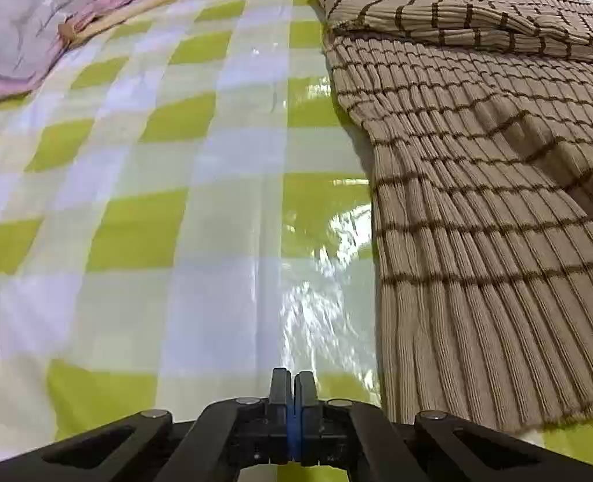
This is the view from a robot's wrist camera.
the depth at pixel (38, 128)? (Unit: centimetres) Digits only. 34.2
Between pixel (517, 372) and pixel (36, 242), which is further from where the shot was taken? pixel (36, 242)
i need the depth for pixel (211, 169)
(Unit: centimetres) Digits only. 26.1
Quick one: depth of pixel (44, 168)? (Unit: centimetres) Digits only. 30.1
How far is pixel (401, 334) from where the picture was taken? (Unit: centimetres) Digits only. 17.4
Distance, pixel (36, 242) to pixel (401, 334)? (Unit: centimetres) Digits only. 22.6
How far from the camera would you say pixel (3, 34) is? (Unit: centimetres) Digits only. 38.2
